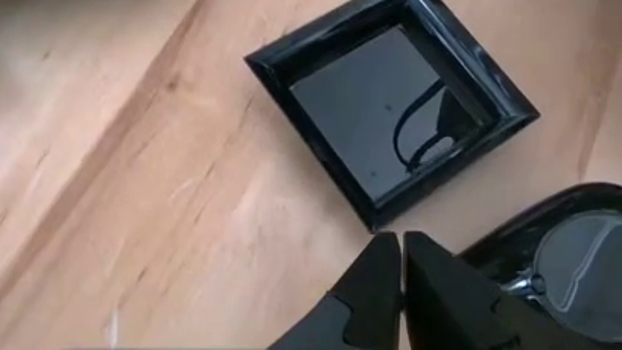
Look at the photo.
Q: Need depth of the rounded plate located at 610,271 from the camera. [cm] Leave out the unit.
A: 13.1
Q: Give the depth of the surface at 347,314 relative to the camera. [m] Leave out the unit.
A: 0.068
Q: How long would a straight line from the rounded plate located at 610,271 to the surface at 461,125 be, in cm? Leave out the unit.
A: 6.0
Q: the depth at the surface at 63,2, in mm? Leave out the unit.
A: 167
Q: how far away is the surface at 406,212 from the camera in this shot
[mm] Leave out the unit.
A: 145
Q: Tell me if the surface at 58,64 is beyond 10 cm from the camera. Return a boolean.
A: true
